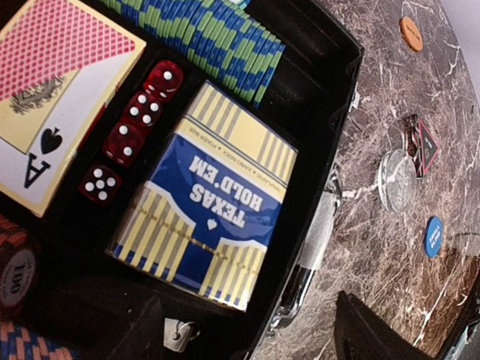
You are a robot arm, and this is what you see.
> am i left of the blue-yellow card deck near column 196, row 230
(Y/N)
N
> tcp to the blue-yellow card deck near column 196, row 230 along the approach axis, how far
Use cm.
about 3.3 cm
